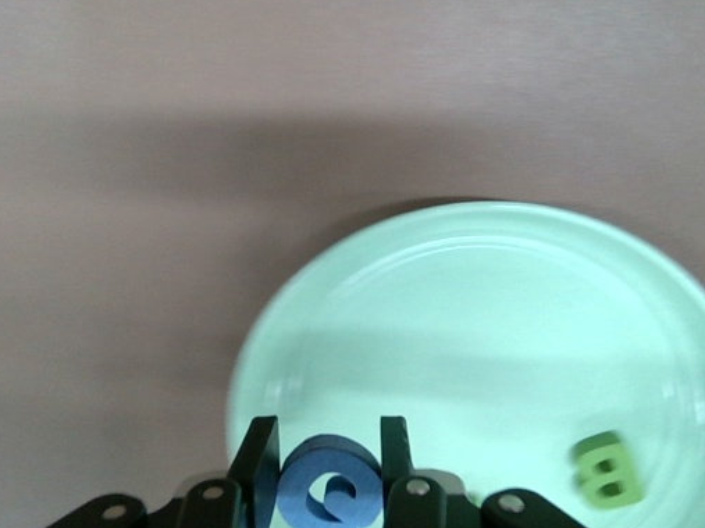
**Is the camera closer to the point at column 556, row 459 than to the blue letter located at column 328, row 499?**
no

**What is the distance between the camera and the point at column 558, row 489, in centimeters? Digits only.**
23.0

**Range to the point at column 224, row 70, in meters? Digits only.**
0.203

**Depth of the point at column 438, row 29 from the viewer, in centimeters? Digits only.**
18.9

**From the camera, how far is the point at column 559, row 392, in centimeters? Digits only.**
21.8

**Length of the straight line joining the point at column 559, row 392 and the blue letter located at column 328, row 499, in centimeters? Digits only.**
11.7

